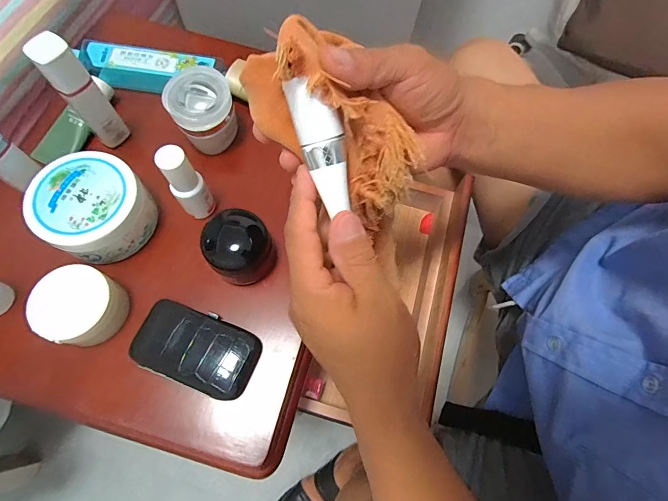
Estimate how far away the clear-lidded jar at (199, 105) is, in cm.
40.3
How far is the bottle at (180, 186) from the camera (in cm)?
36.2
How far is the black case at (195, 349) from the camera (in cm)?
34.1
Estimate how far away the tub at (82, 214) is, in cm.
36.0
